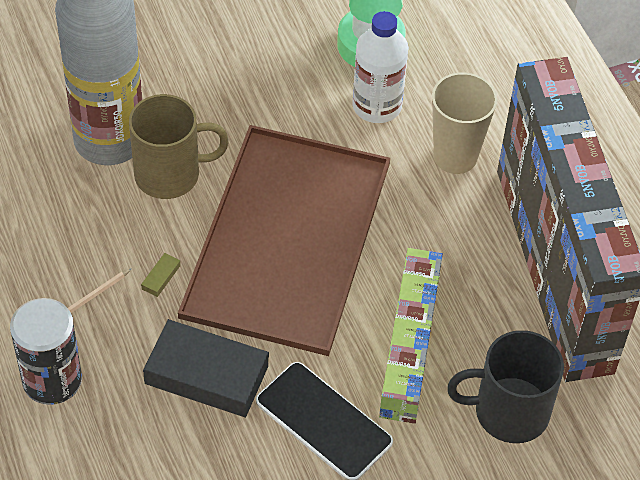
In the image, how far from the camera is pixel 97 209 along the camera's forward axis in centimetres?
204.7

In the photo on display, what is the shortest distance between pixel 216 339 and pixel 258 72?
0.42 metres

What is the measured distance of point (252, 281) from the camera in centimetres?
199.1

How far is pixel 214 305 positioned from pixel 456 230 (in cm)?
30.5

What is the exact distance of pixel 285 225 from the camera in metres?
2.04

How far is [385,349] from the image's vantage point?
6.389 feet

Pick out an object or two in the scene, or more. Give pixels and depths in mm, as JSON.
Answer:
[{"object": "bottle", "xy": [380, 70], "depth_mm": 2053}, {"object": "block", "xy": [160, 274], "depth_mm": 1983}]

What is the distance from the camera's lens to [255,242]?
2022 millimetres

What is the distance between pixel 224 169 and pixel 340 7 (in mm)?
304

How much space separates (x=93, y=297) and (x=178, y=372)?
0.16 metres

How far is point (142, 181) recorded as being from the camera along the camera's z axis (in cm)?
204.6

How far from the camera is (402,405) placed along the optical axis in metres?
1.86

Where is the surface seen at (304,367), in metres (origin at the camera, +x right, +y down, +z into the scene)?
(-0.017, 0.142, 1.921)

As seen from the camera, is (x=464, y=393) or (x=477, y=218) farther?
(x=477, y=218)

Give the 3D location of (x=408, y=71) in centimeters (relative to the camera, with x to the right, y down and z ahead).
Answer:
(11.2, -21.4, 218.4)

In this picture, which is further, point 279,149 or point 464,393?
point 279,149

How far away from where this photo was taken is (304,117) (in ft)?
7.01
